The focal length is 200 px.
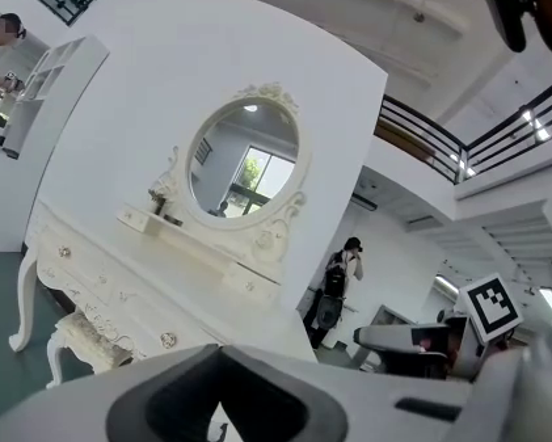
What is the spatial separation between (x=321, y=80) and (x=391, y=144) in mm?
2083

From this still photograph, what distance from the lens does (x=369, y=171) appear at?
256.8 cm

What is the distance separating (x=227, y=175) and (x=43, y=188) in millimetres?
1473

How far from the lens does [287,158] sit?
851 mm

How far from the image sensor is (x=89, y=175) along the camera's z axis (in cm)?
84.0

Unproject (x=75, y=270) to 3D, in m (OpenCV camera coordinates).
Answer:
(-0.530, 0.120, 0.342)

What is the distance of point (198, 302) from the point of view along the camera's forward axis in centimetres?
35.3

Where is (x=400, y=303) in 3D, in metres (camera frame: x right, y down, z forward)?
(2.377, 1.417, 3.371)

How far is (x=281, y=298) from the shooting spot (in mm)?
753

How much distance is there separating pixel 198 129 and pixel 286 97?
41.1 cm

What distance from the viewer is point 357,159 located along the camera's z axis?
2.806ft

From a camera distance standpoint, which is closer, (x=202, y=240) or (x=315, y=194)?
(x=202, y=240)

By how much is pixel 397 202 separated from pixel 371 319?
6.625 feet

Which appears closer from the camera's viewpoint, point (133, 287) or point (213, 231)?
point (133, 287)

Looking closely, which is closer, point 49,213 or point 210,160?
point 49,213

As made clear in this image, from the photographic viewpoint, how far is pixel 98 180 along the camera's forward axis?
0.831 m

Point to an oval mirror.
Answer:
(245, 169)

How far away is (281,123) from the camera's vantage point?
87.7cm
